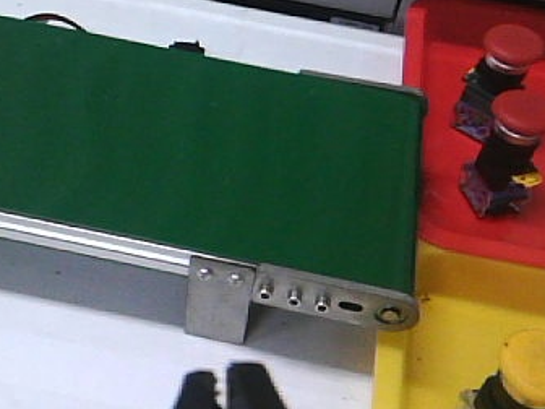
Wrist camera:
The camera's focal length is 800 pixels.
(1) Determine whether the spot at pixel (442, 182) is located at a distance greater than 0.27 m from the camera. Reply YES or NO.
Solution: YES.
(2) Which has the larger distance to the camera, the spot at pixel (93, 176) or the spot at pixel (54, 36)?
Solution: The spot at pixel (54, 36).
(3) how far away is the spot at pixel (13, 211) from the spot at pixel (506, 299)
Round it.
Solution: 0.28 m.
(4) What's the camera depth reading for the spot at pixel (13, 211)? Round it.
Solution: 0.39 m.
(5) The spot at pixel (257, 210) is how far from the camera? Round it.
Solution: 0.41 m.
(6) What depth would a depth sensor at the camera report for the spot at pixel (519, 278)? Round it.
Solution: 0.46 m.
